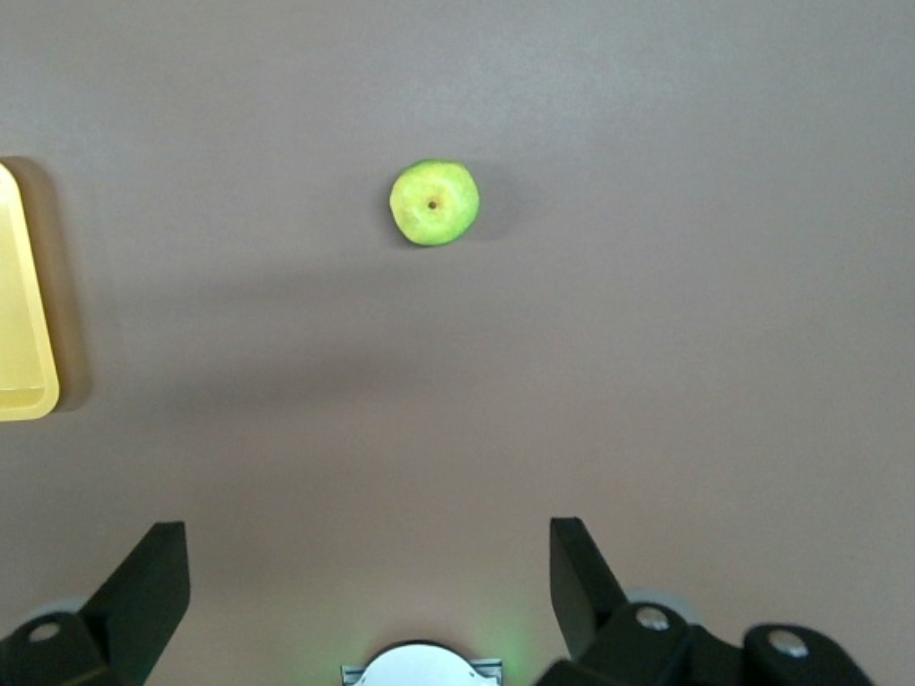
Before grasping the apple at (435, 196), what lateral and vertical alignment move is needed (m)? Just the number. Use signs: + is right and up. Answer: +0.036, +0.111
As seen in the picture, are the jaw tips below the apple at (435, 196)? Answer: yes
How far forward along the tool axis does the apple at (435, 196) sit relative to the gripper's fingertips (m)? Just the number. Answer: 0.375
